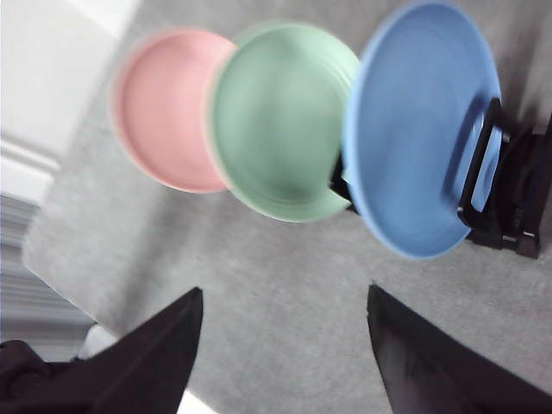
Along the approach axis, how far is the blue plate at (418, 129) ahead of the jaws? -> ~0.225 m.
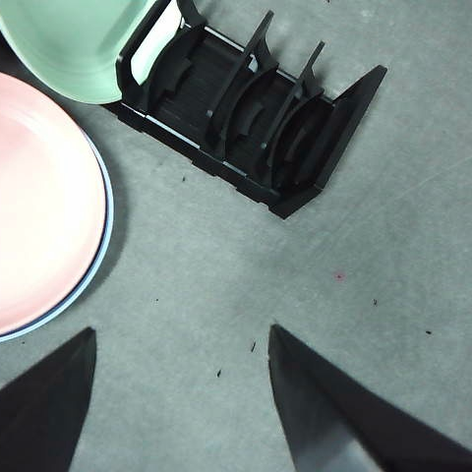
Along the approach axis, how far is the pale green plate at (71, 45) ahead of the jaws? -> ~0.264 m.
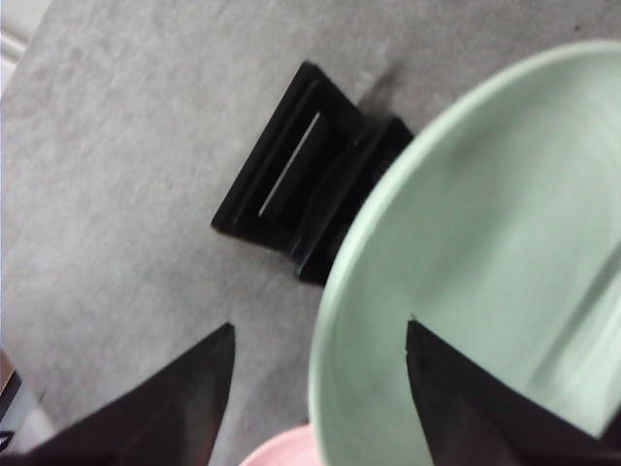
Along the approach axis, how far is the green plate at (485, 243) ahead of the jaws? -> ~0.062 m.
